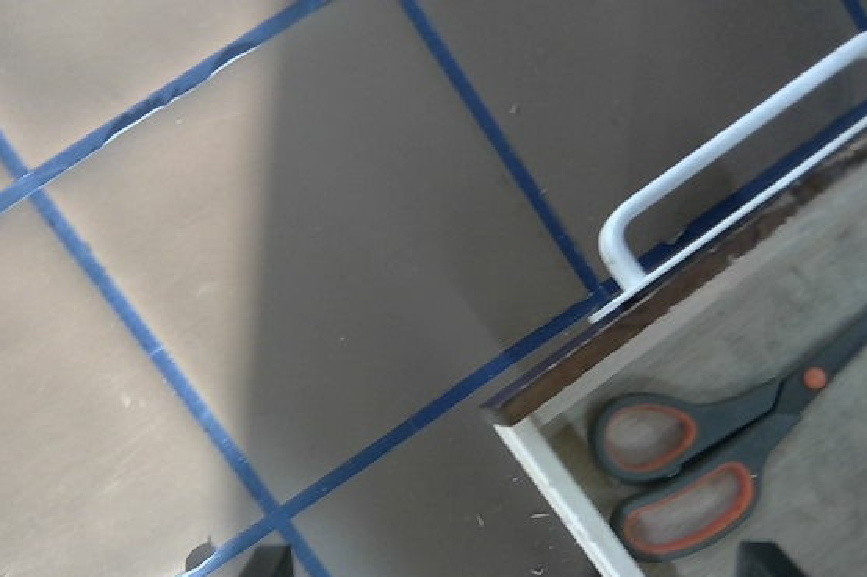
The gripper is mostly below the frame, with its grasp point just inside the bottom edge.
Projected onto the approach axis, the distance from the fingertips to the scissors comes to 17.1 cm.
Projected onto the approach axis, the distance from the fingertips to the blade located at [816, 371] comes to 18.5 cm.
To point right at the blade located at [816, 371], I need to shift 14.7 cm right and 0.3 cm up.
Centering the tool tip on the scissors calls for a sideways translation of 9.7 cm right.
